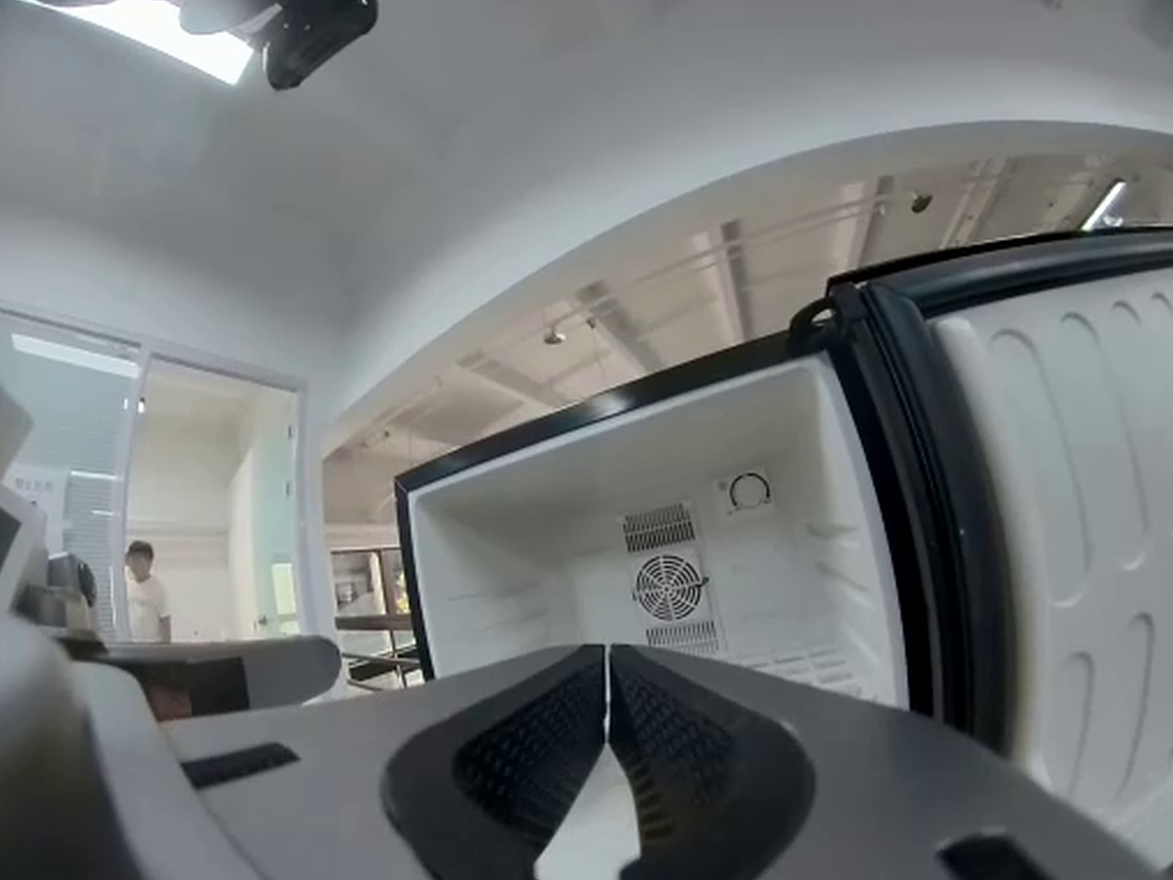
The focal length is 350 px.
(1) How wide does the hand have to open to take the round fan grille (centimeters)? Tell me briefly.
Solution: 7.9 cm
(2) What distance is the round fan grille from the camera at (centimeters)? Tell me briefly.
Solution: It's 40.7 cm away.
